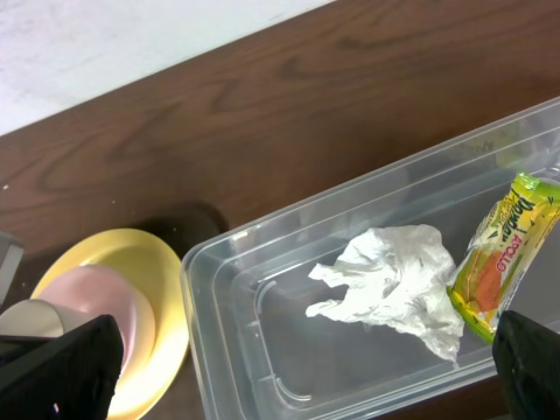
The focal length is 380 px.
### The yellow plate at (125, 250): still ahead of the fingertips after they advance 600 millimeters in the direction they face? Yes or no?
No

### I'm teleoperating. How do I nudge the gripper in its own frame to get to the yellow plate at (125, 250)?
178 millimeters to the left / 125 millimeters down / 256 millimeters forward

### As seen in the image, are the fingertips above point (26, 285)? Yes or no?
No

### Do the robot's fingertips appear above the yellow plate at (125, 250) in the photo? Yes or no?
No

